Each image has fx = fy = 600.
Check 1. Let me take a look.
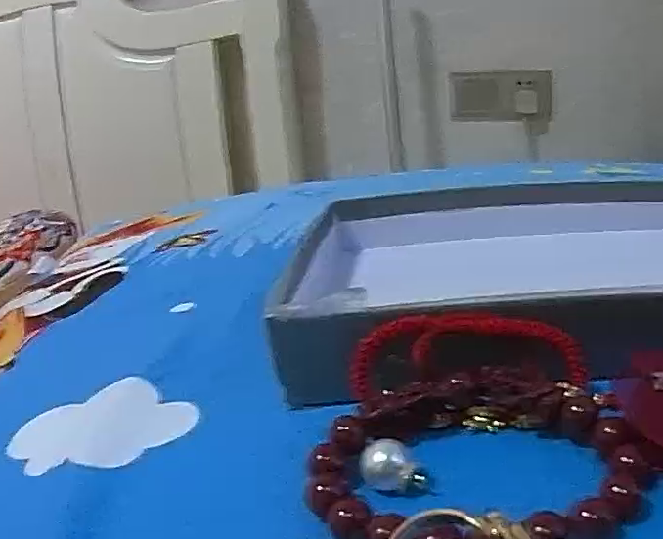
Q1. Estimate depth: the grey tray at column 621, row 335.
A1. About 176 mm.

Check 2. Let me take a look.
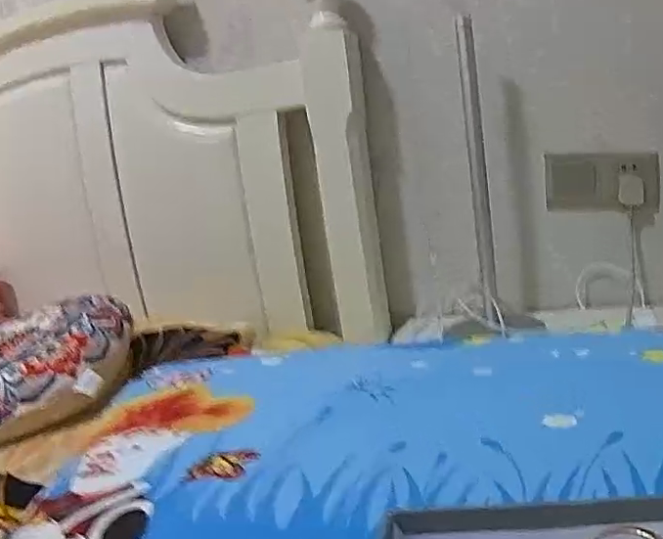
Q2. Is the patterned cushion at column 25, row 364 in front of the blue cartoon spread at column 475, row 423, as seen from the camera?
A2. No.

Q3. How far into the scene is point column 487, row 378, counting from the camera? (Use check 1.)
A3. About 169 mm.

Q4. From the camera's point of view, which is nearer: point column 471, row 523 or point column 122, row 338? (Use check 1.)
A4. Point column 471, row 523.

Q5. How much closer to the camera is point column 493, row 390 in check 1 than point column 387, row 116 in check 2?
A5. 752 mm.

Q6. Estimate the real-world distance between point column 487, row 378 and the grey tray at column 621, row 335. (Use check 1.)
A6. About 49 mm.

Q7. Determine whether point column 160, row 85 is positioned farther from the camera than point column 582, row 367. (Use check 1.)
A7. Yes.

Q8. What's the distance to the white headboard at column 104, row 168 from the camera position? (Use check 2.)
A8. About 1037 mm.

